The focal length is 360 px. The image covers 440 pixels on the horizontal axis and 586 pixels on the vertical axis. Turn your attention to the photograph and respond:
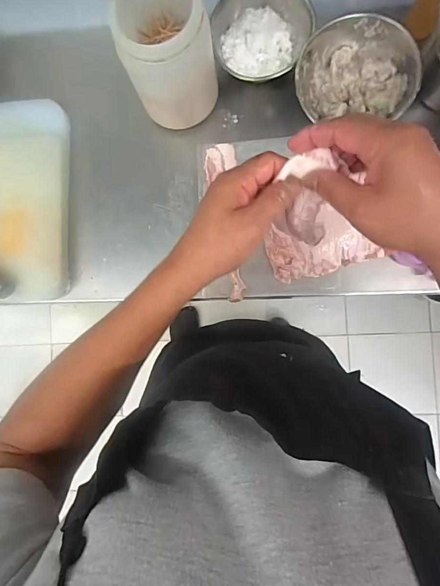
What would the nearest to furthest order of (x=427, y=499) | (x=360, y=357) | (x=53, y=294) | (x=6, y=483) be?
(x=427, y=499) < (x=6, y=483) < (x=53, y=294) < (x=360, y=357)

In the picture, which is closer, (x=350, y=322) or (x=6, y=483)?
(x=6, y=483)

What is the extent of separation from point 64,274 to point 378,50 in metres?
0.60

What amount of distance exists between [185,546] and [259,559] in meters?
0.04

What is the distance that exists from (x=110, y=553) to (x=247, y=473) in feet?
0.29

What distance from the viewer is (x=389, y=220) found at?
27.0 centimetres

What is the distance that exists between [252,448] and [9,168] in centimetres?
60.5

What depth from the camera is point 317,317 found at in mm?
1395

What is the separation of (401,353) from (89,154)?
1.12m

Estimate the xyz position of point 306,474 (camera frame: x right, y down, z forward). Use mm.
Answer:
(57, 120, 239)

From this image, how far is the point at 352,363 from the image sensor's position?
1.33 m

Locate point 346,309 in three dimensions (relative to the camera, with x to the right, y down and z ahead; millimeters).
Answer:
(467, 62, 1347)

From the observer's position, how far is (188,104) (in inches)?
21.27

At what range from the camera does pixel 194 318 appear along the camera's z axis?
1350mm

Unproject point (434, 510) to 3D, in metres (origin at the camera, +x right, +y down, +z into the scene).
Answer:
(0.126, 0.128, 0.215)

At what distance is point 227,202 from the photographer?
311mm

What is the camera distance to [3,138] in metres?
0.60

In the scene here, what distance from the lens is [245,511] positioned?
0.21 meters

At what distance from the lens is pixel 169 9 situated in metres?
0.51

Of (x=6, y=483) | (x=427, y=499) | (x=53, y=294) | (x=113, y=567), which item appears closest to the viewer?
(x=113, y=567)

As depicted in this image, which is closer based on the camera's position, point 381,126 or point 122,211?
point 381,126

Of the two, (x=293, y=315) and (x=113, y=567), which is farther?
(x=293, y=315)

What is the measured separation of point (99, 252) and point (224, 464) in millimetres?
459
